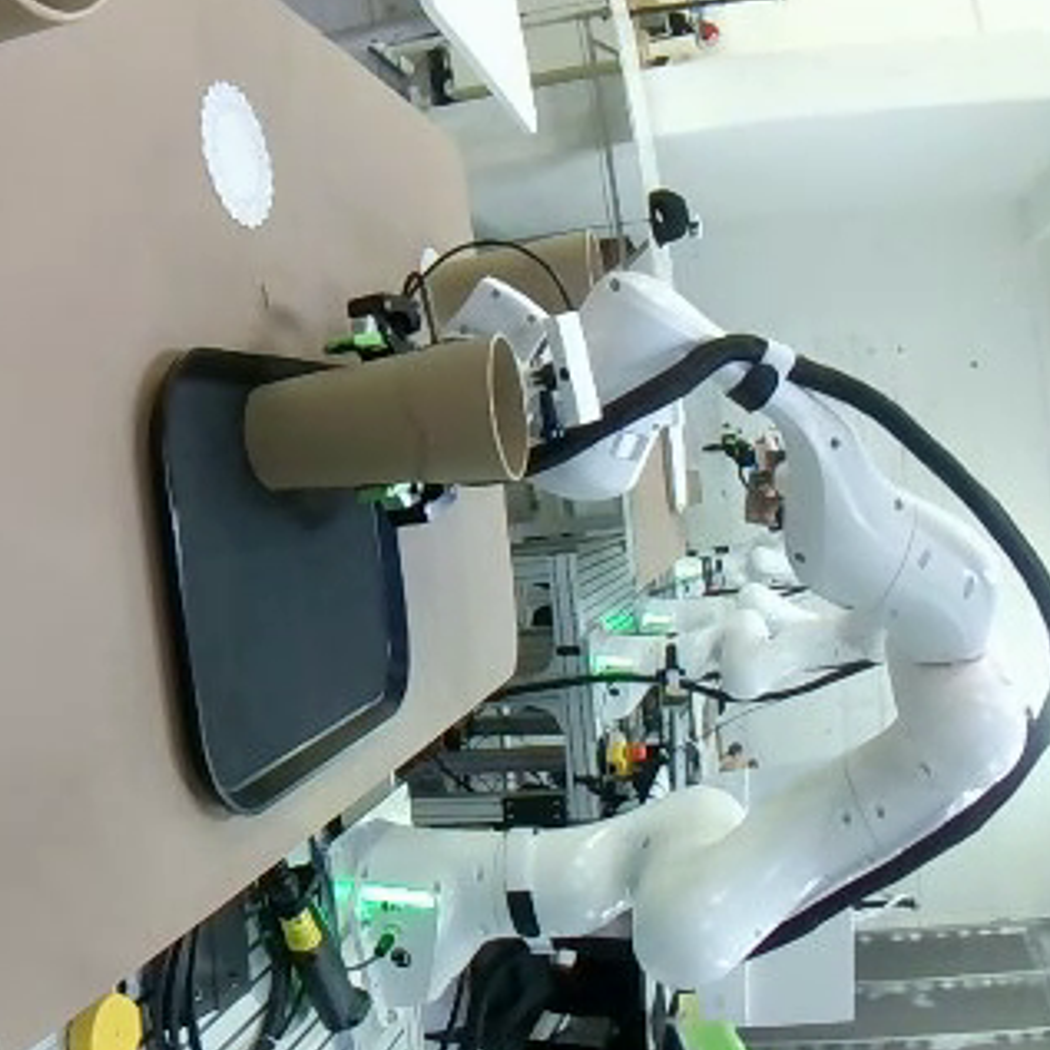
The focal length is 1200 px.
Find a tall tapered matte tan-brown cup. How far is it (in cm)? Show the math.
Location: (432, 412)
Opposite edges: (245, 418), (523, 409)
Size in the image = √((523 − 245)² + (418 − 409)²) = 278 px
Physical size ≈ 16.7 cm
Distance from the camera = focal length × physical size ÷ size in the image = 1200 × 16.7 ÷ 278 = 72.1 cm
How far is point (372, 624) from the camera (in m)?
0.895
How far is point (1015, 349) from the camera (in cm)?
505.0
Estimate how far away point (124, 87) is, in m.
0.599
